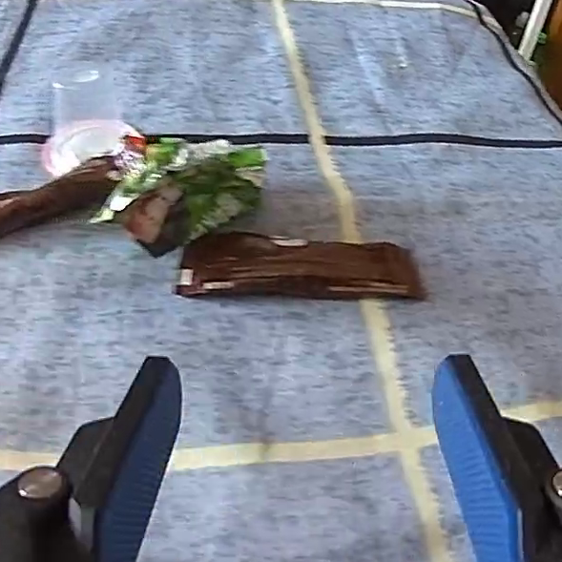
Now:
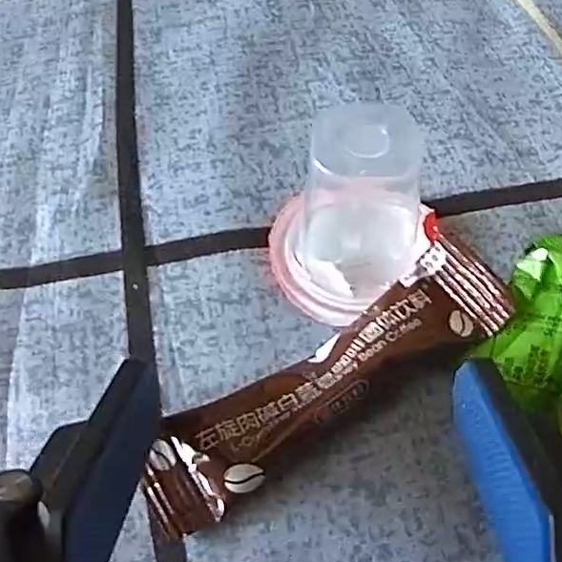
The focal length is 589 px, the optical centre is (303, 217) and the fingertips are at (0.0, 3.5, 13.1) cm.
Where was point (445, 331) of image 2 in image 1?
[106, 181]
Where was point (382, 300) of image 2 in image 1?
[82, 163]
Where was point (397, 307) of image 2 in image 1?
[87, 167]
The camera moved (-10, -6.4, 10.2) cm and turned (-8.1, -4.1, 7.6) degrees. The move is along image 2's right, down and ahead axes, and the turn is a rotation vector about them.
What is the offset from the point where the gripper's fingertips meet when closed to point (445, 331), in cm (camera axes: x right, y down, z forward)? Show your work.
Match in image 1: (106, 181)
Lens distortion: small
Without the rotation = (106, 181) rotated by (8.1, 4.1, -7.6) degrees = (141, 122)
Parallax in x = 141 - 445 = -304 px
Pixels from centre = 141 - 303 = -162 px
Depth = (focal length * move right - pixels from centre * move ahead) / parallax = (589 * (-10) - (-162) * 10.2) / (-304) = (-5890 - (-1652.4)) / (-304) = -4237.6 / (-304) = 13.9 cm
Right of the camera ~ 3.5 cm
Down from the camera ~ 2.8 cm
Offset = (right, down, depth) - fingertips = (3.5, 2.8, 13.9) - (0.0, 3.5, 13.1) = (3.5, -0.7, 0.8) cm
Would the fingertips close on that exact spot? maybe
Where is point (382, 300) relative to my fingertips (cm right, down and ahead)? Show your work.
Match in image 1: (82, 163)
Lens distortion: too large to triangulate
Depth by eye ~ 13.8 cm
Right of the camera = (x - centre x) * depth / focal length = (382 - 303) * 13.8 / 589 = 1.9 cm
Down from the camera = (y - centre y) * depth / focal length = (300 - 217) * 13.8 / 589 = 1.9 cm
Offset = (right, down, depth) - fingertips = (1.9, 1.9, 13.8) - (0.0, 3.5, 13.1) = (1.9, -1.6, 0.7) cm
Would the fingertips close on that exact spot? maybe
